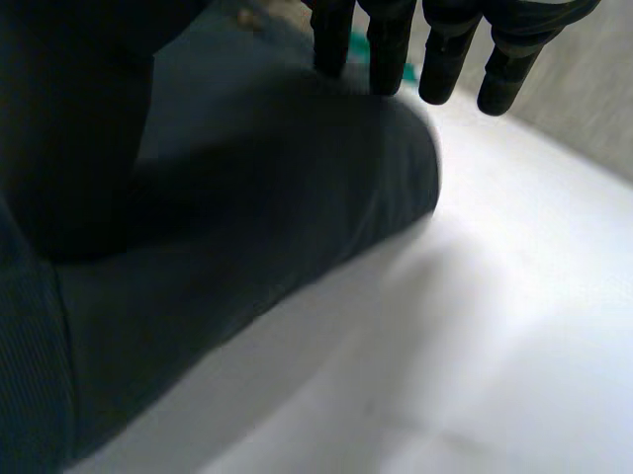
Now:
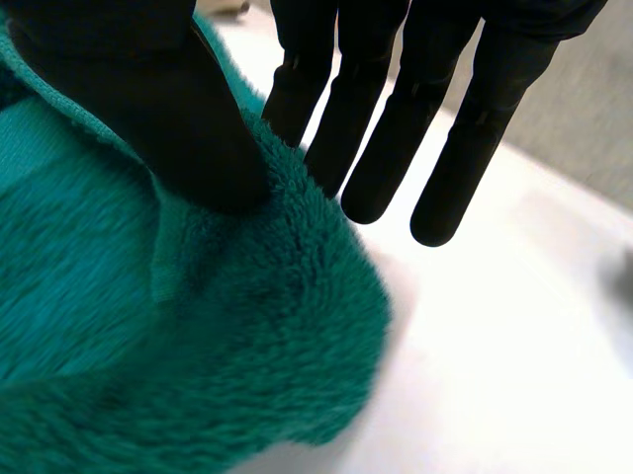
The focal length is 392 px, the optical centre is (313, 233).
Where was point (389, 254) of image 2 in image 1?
[485, 436]
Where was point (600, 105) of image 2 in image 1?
out of view
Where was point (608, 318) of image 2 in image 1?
out of view
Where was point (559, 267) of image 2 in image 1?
out of view
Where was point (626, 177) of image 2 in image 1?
out of view
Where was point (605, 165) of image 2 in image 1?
out of view
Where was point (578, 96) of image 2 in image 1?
out of view
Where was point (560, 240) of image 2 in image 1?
out of view
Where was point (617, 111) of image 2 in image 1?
out of view
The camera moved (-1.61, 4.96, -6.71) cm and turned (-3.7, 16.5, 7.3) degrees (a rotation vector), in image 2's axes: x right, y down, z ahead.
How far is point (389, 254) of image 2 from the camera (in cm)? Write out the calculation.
Same point in image 1: (485, 436)
Lens distortion: small
Corrected for the turn = (485, 436) rotated by (3.7, -16.5, -7.3) degrees = (379, 376)
Disparity in y = 376 - 254 = 122 px
Pixels from centre = 376 - 233 = 143 px
Depth = (focal length * move down - pixels from centre * move ahead) / disparity = (392 * 4.96 - 143 * (-6.71)) / 122 = (1944.32 - (-959.53)) / 122 = 2903.85 / 122 = 23.8 cm
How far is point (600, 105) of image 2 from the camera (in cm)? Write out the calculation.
Same point in image 1: out of view, so can't triangulate
Depth by eye ~ 54.6 cm
